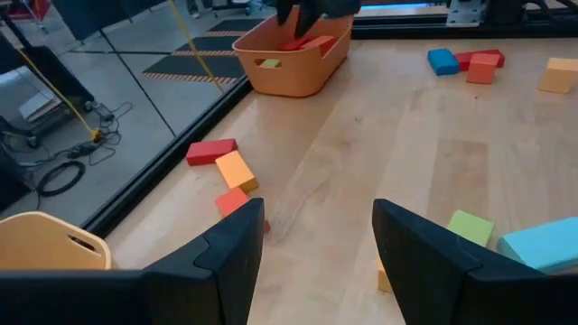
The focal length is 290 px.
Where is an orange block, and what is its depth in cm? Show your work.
Position in the image: (236, 171)
Opposite edges: (225, 180), (247, 166)
Span in the image = √((247 - 225)² + (180 - 166)²) = 26 px
Real span ≈ 2.9 cm
Depth = focal length · real span / span in the image = 290 · 2.9 / 26 = 32.3 cm
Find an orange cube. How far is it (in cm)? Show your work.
Position in the image: (484, 61)
Opposite edges: (479, 83), (486, 53)
Span in the image = √((486 - 479)² + (83 - 53)²) = 31 px
Real span ≈ 3.9 cm
Depth = focal length · real span / span in the image = 290 · 3.9 / 31 = 36.5 cm
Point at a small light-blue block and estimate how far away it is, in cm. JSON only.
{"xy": [442, 60], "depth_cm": 42.9}
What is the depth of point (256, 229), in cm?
9.1
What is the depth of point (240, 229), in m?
0.079
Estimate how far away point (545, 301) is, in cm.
4.2
